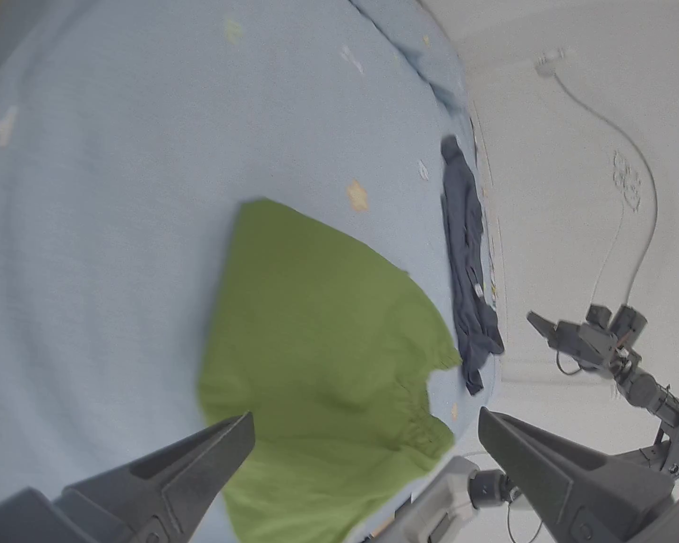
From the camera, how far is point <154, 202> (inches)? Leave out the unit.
5.4

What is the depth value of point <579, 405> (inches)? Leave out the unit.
19.2

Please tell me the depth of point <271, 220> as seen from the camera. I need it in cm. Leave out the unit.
17.5

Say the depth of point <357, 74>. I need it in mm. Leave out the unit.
323

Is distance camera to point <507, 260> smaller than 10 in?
No

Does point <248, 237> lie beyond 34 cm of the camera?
No

